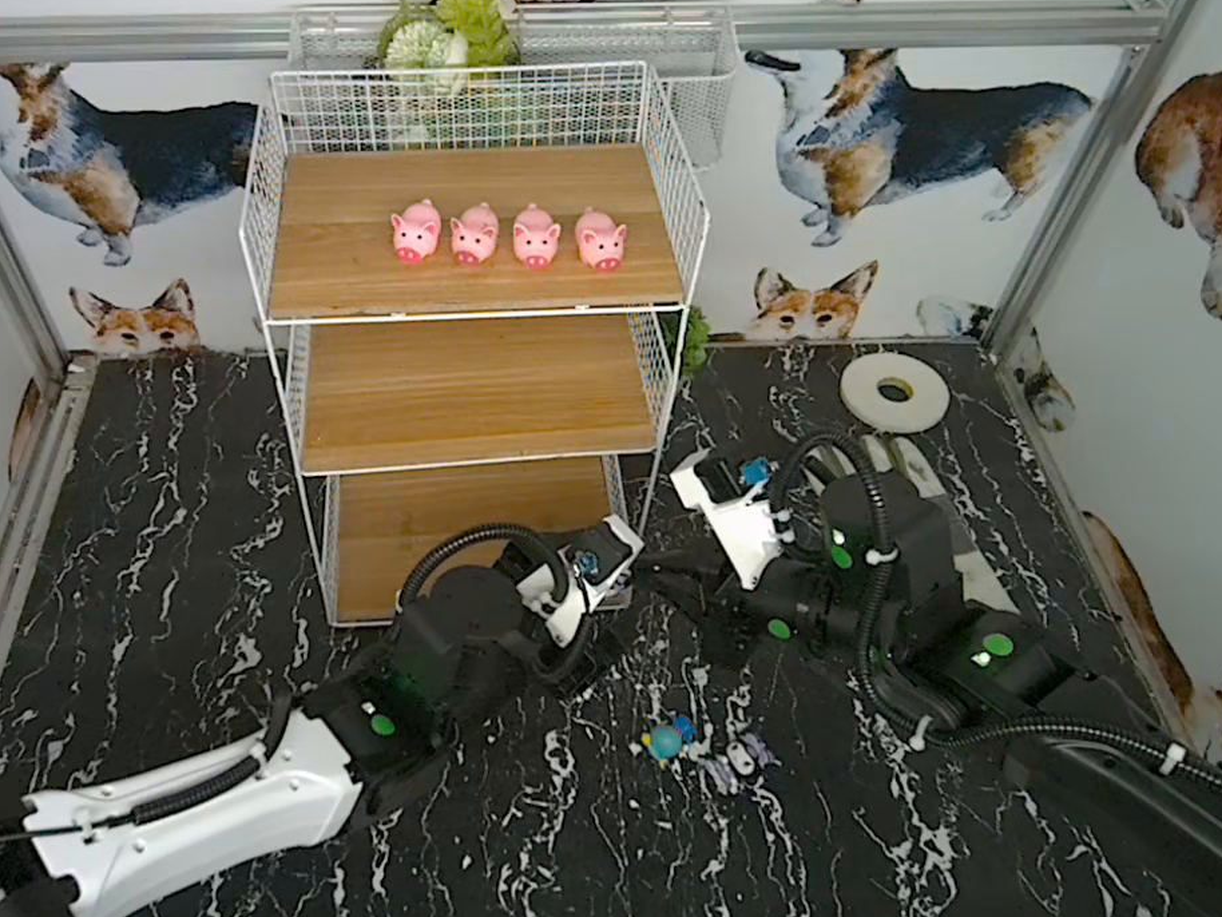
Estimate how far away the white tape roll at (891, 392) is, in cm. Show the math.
Edge pixels: (837, 392), (945, 392)
Real size ≈ 12.7 cm
Size in the image = 945 − 837 = 108 px
Focal length ≈ 1000 px
Depth = focal length × real size / size in the image = 1000 × 12.7 / 108 = 117.6 cm
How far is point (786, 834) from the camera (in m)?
0.867
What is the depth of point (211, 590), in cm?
103.0
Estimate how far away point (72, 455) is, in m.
1.151
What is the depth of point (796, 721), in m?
0.933
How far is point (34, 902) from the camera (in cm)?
42.4
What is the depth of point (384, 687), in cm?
64.0
